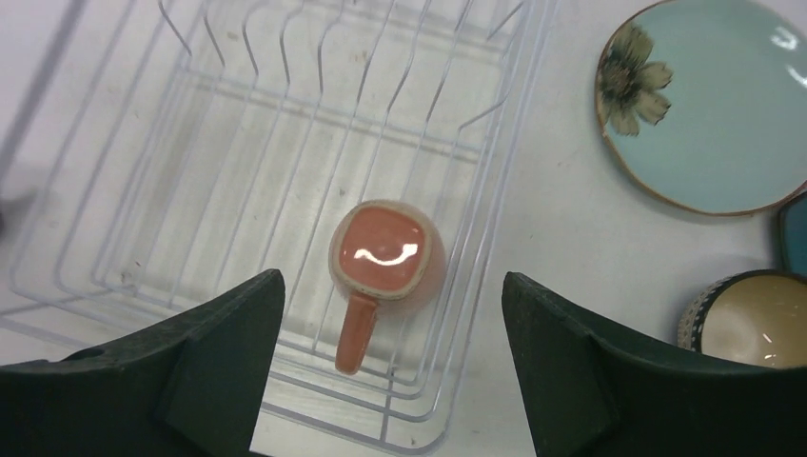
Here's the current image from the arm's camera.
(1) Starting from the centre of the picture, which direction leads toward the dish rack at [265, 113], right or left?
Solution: Left
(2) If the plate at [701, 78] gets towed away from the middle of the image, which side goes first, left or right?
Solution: Right
